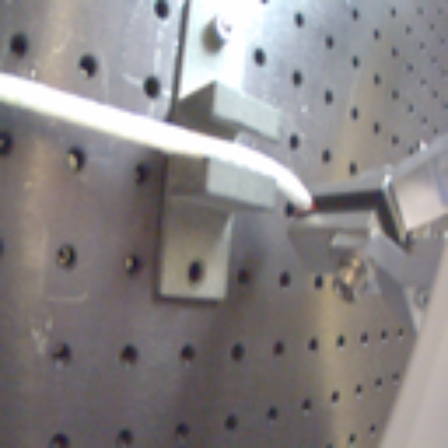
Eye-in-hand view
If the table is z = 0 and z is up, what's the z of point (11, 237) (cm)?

About 0 cm

